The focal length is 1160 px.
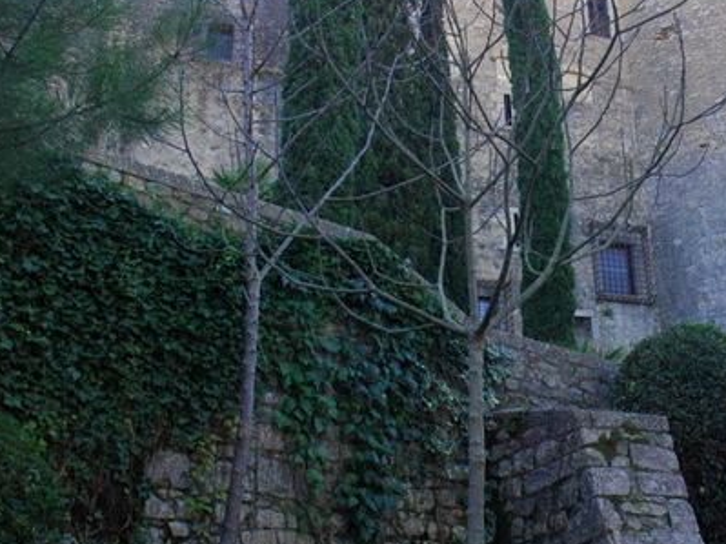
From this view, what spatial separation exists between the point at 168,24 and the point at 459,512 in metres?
4.10

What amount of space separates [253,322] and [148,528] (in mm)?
1352

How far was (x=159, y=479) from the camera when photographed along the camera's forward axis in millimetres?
6978

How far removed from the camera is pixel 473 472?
591 cm

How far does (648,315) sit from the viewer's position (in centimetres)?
2007

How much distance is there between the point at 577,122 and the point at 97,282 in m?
14.4

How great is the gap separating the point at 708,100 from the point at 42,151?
16951 mm

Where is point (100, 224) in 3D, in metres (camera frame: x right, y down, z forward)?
(-1.58, -0.29, 7.21)

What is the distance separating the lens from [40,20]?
17.6 feet

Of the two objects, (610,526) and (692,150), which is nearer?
(610,526)

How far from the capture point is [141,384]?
7.02 metres

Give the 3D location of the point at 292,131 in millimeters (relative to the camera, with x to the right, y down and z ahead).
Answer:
(-770, -1538, 12791)

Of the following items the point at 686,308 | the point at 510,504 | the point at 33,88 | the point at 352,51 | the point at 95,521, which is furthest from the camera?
the point at 686,308

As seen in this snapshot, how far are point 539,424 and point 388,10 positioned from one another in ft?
25.1

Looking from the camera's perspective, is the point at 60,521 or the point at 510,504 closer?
the point at 60,521

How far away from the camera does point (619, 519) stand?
289 inches

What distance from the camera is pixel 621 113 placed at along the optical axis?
836 inches

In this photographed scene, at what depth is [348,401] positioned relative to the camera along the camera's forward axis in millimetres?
7988

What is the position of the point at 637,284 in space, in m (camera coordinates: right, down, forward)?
(4.90, 0.23, 20.33)

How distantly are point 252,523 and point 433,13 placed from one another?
3.29 meters

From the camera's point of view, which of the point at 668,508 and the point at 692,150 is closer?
the point at 668,508

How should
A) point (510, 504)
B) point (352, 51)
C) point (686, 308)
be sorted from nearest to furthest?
point (510, 504) < point (352, 51) < point (686, 308)

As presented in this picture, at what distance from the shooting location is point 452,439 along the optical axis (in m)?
8.48
